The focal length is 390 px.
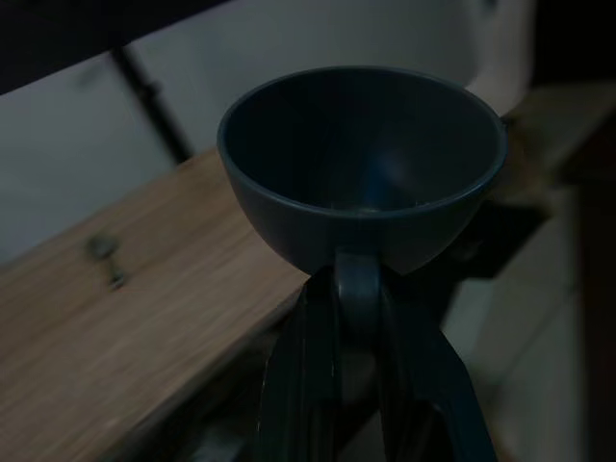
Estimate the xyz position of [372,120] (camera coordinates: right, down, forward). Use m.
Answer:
(0.027, -0.044, 0.162)

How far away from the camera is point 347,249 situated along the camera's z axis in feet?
0.331

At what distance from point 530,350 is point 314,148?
95.1 cm

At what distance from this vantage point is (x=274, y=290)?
333 millimetres

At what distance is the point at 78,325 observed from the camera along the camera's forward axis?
388 millimetres

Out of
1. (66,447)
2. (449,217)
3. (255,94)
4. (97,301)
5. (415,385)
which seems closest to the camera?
(415,385)

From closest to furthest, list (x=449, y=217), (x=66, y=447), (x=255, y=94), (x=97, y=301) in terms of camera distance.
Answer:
(x=449, y=217) < (x=255, y=94) < (x=66, y=447) < (x=97, y=301)

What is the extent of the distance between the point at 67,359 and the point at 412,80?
363mm

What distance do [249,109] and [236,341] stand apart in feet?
0.691

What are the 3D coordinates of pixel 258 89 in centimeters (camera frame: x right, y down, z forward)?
(-1.8, -5.0, 14.1)

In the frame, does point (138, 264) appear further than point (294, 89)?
Yes

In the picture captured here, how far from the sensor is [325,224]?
0.095m

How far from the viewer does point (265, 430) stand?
0.062 m

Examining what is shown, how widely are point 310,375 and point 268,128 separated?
0.336ft

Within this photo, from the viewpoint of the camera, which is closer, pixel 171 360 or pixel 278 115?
pixel 278 115

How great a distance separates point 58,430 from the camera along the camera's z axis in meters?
0.276

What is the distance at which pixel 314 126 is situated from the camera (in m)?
0.161

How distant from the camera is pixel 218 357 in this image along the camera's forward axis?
0.959ft

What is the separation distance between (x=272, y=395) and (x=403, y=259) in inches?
2.21

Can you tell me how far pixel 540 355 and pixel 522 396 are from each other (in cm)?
10.9

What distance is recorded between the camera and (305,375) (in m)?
0.069

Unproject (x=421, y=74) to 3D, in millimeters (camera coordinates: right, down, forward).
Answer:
(44, -58, 150)

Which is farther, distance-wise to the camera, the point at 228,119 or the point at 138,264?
the point at 138,264
